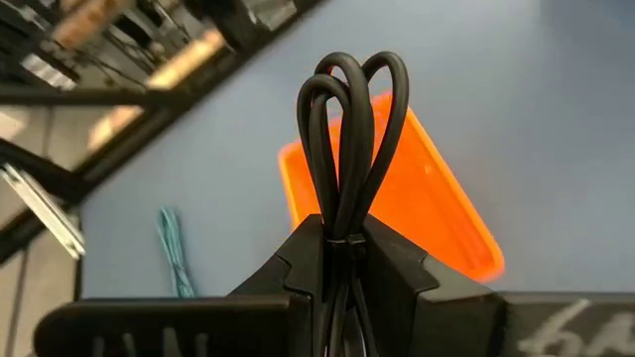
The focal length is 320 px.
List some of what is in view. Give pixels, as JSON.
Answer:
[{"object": "thin tie", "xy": [352, 239]}, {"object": "orange tray", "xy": [436, 198]}, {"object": "black cable", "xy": [346, 118]}]

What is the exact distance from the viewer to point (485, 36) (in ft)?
1.000

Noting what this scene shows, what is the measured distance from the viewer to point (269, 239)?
304mm

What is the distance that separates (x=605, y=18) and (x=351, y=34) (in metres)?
0.240

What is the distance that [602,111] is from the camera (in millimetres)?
227

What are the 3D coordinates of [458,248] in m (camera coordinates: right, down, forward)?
(0.100, 0.050, 0.224)

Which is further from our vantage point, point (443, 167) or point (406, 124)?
point (406, 124)

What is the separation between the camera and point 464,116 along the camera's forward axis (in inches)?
10.79

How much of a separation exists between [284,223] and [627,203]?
248 millimetres

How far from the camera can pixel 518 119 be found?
0.252 m

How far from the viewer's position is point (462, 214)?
0.202 metres

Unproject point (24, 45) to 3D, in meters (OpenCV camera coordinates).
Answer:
(-1.102, -0.497, 1.210)

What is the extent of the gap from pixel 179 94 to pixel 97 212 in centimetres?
20.8

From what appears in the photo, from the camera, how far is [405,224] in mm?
250

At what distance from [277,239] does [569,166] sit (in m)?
0.234

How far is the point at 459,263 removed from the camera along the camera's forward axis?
21.9 centimetres

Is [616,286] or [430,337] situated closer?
[430,337]

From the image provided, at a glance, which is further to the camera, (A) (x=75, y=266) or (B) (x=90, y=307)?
(A) (x=75, y=266)
